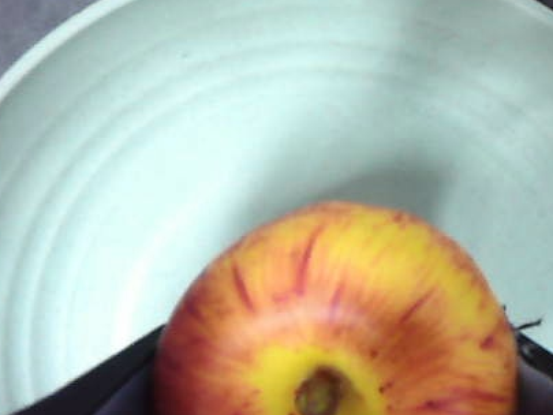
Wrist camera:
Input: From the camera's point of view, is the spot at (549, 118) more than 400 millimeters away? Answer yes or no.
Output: No
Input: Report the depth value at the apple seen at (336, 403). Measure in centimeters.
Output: I'd estimate 9.8 centimeters.
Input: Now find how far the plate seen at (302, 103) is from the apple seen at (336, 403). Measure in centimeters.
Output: It's about 8.8 centimeters.
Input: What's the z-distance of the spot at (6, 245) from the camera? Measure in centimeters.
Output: Roughly 15.8 centimeters from the viewpoint.
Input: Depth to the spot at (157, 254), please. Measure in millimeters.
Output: It's roughly 167 millimeters from the lens.
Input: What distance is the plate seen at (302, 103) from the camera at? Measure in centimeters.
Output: The plate seen at (302, 103) sits about 16.3 centimeters away.
